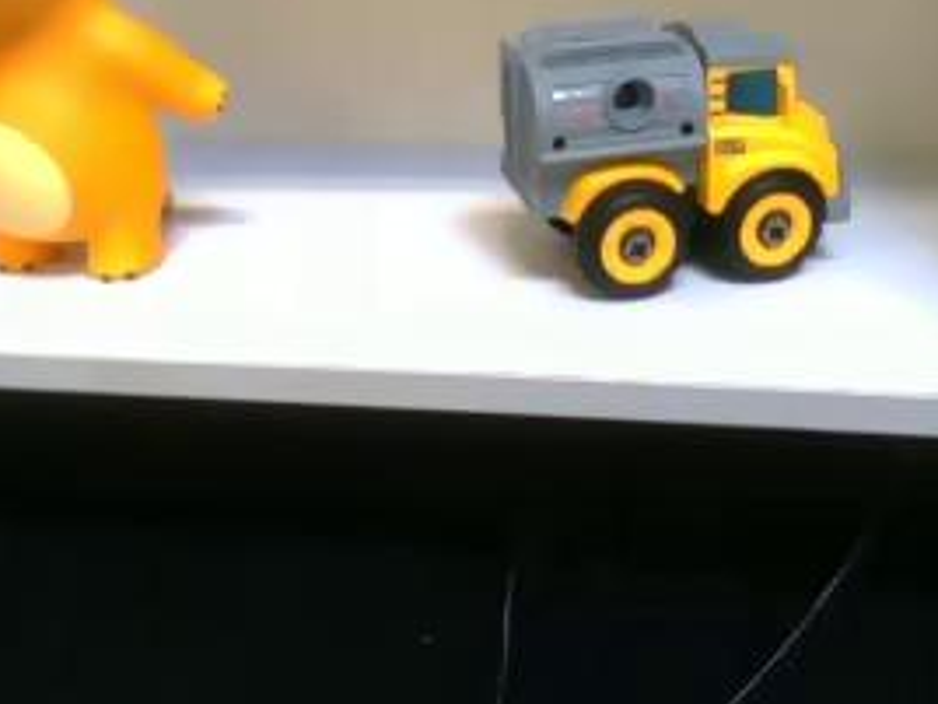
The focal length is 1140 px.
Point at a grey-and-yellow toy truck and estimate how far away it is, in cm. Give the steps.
Position in the image: (659, 124)
Edges: (669, 25), (681, 259)
Size in the image = sqrt((681 - 669)**2 + (259 - 25)**2) = 234 px
Real size ~ 6.5 cm
Depth = focal length * real size / size in the image = 1140 * 6.5 / 234 = 31.7 cm
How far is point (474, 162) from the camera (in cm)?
44.9
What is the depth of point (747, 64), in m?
0.32
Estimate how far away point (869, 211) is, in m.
0.39
